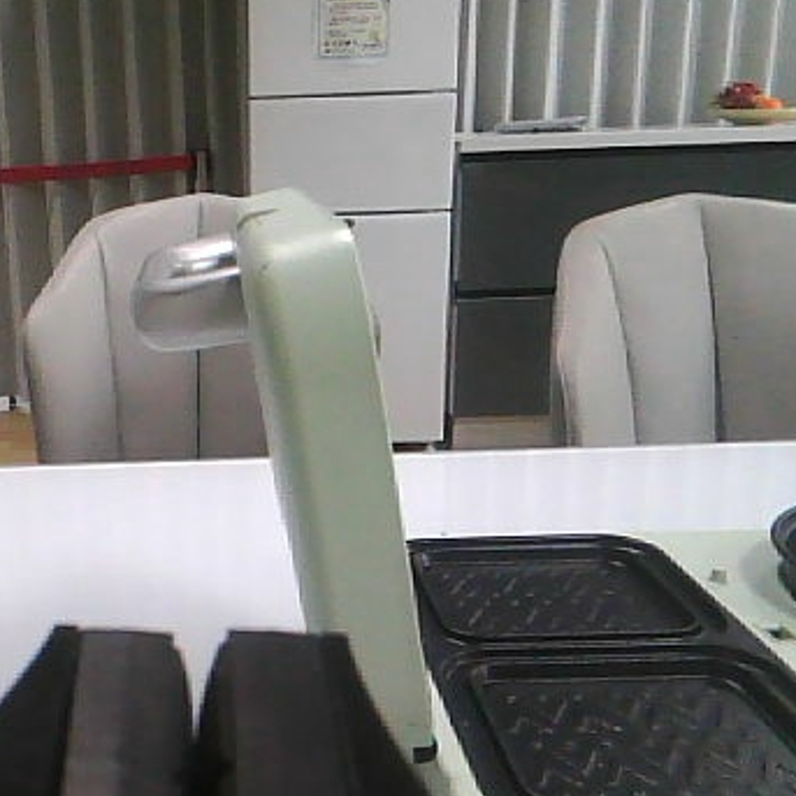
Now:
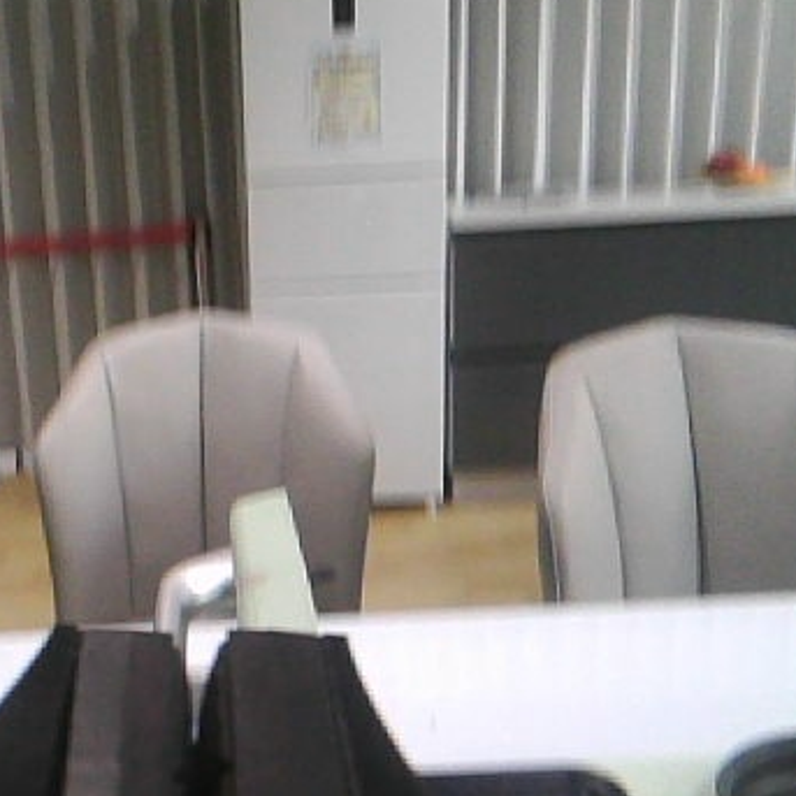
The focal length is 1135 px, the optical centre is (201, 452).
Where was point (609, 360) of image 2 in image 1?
[629, 227]
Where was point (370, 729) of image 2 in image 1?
on the gripper
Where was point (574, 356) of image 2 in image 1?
[592, 226]
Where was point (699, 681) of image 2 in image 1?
[733, 499]
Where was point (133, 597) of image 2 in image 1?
hidden
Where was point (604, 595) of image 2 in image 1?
hidden
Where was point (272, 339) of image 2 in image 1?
hidden
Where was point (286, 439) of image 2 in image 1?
hidden
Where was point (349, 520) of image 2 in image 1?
hidden
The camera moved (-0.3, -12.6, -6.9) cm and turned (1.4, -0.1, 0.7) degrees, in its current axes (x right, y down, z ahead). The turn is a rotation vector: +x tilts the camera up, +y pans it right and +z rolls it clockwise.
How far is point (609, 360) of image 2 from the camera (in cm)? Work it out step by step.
Same point in image 1: (629, 227)
Lens distortion: small
Corrected for the turn = (629, 227) rotated by (-1.4, 0.1, -0.7) degrees = (627, 250)
Shift in y = 250 - 360 = -110 px
Pixels from centre = 250 - 452 = -202 px
Depth = (focal length * move down - pixels from centre * move ahead) / shift = (1135 * (-12.6) - (-202) * (-6.9)) / (-110) = (-14301 - 1393.8) / (-110) = -15694.8 / (-110) = 142.7 cm
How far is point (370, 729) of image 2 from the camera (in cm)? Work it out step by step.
Same point in image 1: it moves with the camera, so can't triangulate
Estimated depth ≈ 9.7 cm
